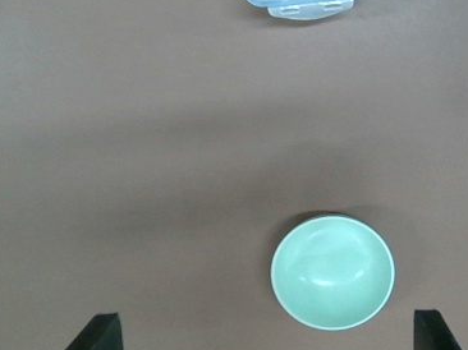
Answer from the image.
Input: Would the gripper have to move left or right to meet the smooth pale mint-green bowl at 333,265?
Output: Right.
Input: I need the approach-axis distance from the fingertips to the smooth pale mint-green bowl at 333,265.
Output: 41.4 centimetres.
